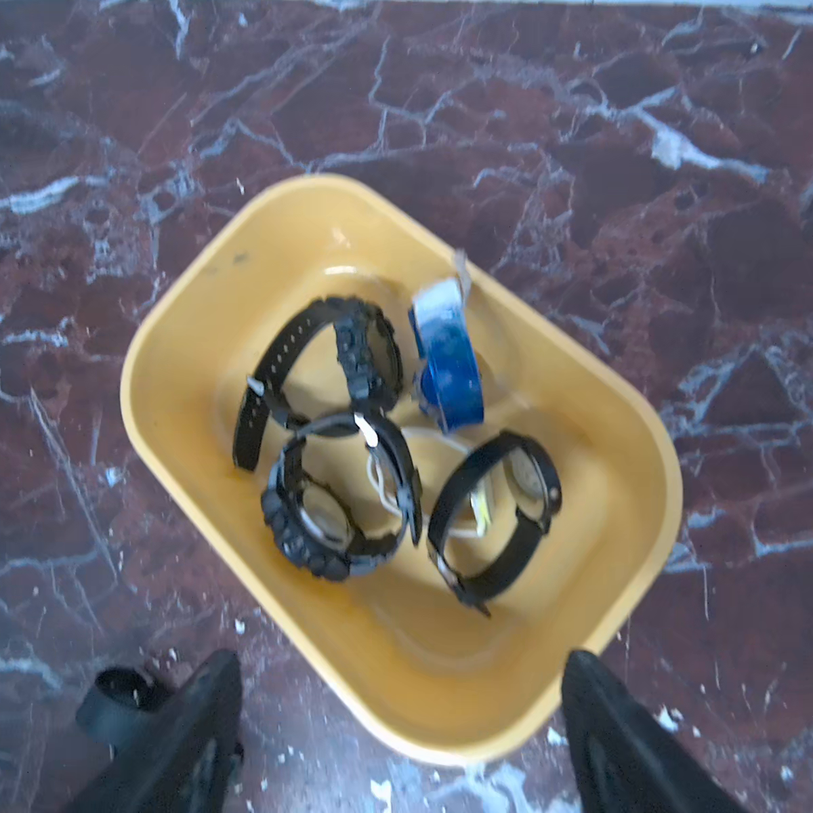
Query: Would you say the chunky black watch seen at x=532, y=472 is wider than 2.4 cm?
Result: Yes.
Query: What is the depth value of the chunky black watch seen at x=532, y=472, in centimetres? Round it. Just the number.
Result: 22
